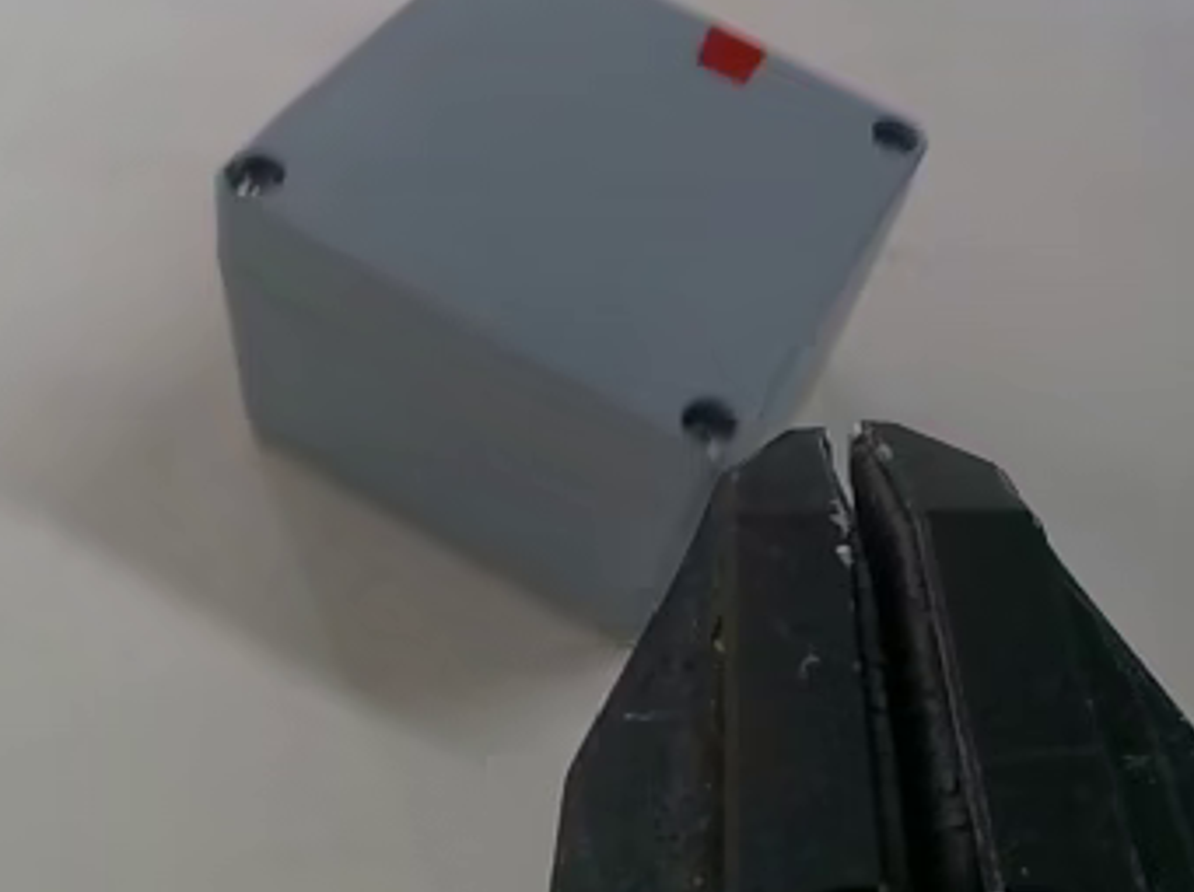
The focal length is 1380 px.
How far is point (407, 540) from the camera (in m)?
0.210
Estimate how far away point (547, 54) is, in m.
0.196
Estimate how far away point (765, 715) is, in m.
0.064
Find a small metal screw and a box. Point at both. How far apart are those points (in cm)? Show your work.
Small metal screw: at (246, 173), depth ≈ 17.5 cm
Box: at (551, 250), depth ≈ 17.5 cm
Gap across the image ≈ 4.0 cm
Depth gap = 17.5 - 17.5 = 0.0 cm
Total distance = √(gap across the image² + depth gap²) = √(4.0² + 0.0²) = 4.0 cm
